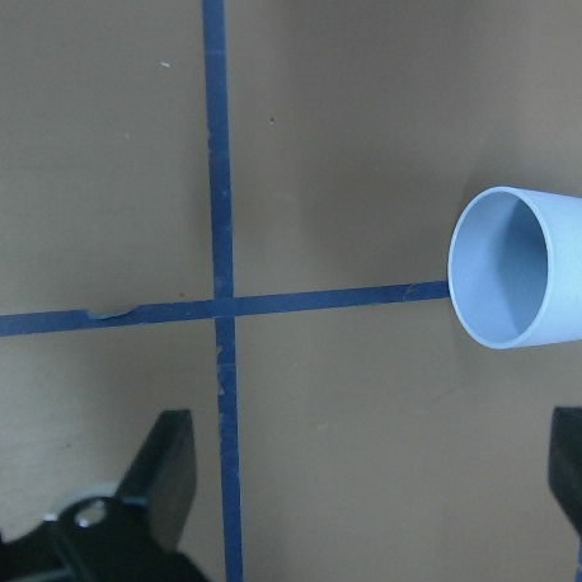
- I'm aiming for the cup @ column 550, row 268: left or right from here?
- Right.
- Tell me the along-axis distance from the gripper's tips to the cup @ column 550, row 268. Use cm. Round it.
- ~10 centimeters.
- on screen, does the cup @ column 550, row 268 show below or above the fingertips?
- Above.
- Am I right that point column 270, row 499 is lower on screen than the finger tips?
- Yes.
